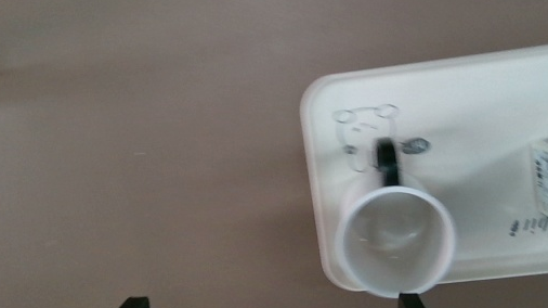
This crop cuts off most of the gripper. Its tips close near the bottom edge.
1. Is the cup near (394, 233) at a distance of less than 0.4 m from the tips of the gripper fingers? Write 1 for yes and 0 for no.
1
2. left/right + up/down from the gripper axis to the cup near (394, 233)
right 0.102 m / down 0.049 m
